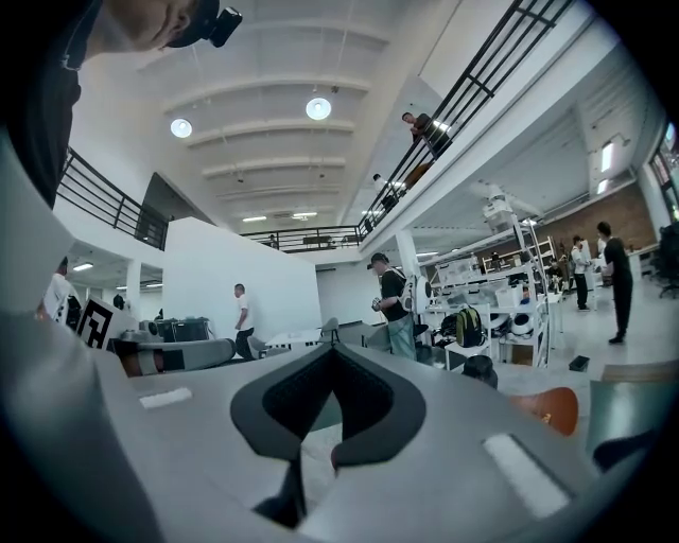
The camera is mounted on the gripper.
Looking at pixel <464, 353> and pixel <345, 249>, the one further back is pixel <345, 249>.
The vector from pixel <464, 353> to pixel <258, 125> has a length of 20.6 feet.
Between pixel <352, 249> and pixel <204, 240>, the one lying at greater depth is pixel <352, 249>.
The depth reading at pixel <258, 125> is 10.9 feet.
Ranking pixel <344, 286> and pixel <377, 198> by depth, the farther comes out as pixel <344, 286>.
